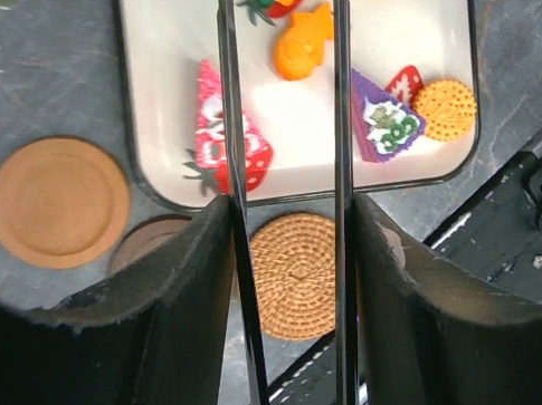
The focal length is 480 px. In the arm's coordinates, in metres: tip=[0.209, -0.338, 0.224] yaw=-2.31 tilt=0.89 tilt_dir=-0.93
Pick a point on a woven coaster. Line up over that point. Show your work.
Woven coaster: pixel (292, 244)
Going straight down, the gripper lands at: (230, 167)
Gap right in the picture ≈ 0.045 m
Gap up in the picture ≈ -0.059 m
Picture right, in the arm's axes = (cos(yaw), sin(yaw)) = (cos(-2.31), sin(-2.31)) = (-0.674, -0.739)
Picture up, in the arm's axes = (-sin(yaw), cos(yaw)) = (0.739, -0.674)
Move = gap right * picture right + gap up * picture up = 0.045 * (-0.674, -0.739) + (-0.059) * (0.739, -0.674) = (-0.074, 0.007) m
New position = tip + move = (0.209, -0.338) + (-0.074, 0.007) = (0.135, -0.331) m
Distance to move = sqrt((-0.074)^2 + 0.007^2) = 0.074 m
Already lined up (within 0.02 m)? 0.074 >= 0.02, so no
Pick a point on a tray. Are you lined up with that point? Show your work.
Tray: pixel (410, 16)
Going straight down, the gripper lands at: (230, 167)
Gap right in the picture ≈ 0.141 m
Gap up in the picture ≈ 0.116 m
Picture right, in the arm's axes = (cos(yaw), sin(yaw)) = (cos(-2.31), sin(-2.31)) = (-0.674, -0.739)
Picture up, in the arm's axes = (-sin(yaw), cos(yaw)) = (0.739, -0.674)
Move = gap right * picture right + gap up * picture up = 0.141 * (-0.674, -0.739) + 0.116 * (0.739, -0.674) = (-0.009, -0.182) m
New position = tip + move = (0.209, -0.338) + (-0.009, -0.182) = (0.200, -0.520) m
Distance to move = sqrt((-0.009)^2 + (-0.182)^2) = 0.182 m
Lined up (within 0.02 m)? 0.182 >= 0.02, so no
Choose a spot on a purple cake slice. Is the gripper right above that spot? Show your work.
Purple cake slice: pixel (387, 122)
Going straight down, the gripper lands at: (230, 167)
Gap right in the picture ≈ 0.106 m
Gap up in the picture ≈ 0.032 m
Picture right, in the arm's axes = (cos(yaw), sin(yaw)) = (cos(-2.31), sin(-2.31)) = (-0.674, -0.739)
Picture up, in the arm's axes = (-sin(yaw), cos(yaw)) = (0.739, -0.674)
Move = gap right * picture right + gap up * picture up = 0.106 * (-0.674, -0.739) + 0.032 * (0.739, -0.674) = (-0.048, -0.100) m
New position = tip + move = (0.209, -0.338) + (-0.048, -0.100) = (0.161, -0.438) m
Distance to move = sqrt((-0.048)^2 + (-0.100)^2) = 0.111 m
Lined up (within 0.02 m)? 0.111 >= 0.02, so no
